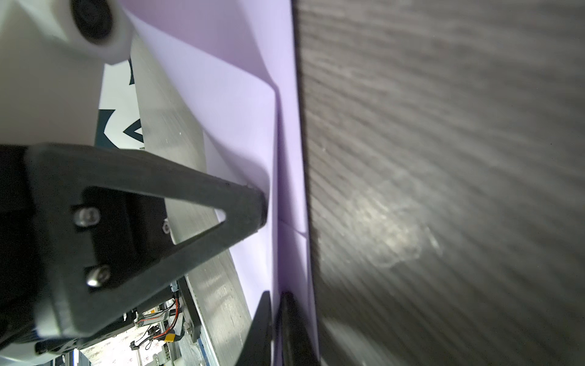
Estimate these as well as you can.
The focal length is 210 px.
Along the viewing direction, how far away is the spot at pixel (71, 113), in cm? Answer: 9.6
What's the distance from my viewpoint to the spot at pixel (524, 86), in cm? Answer: 3.1
Let me know the depth of the spot at pixel (435, 49). [cm] Answer: 3.8
Looking from the camera, how much further away is the spot at pixel (126, 75) than the spot at pixel (303, 168), in cm? Answer: 33.9
What's the camera's distance to the spot at pixel (62, 224), in cm? Answer: 6.9
So how far away from us is the spot at pixel (343, 343) in this picture, in cm? Answer: 7.3
Any idea how far the spot at pixel (303, 168) is from the spot at pixel (435, 49), in cm? Answer: 4.3
how far apart the spot at pixel (343, 343) and the spot at pixel (62, 224)
[cm] Answer: 10.4
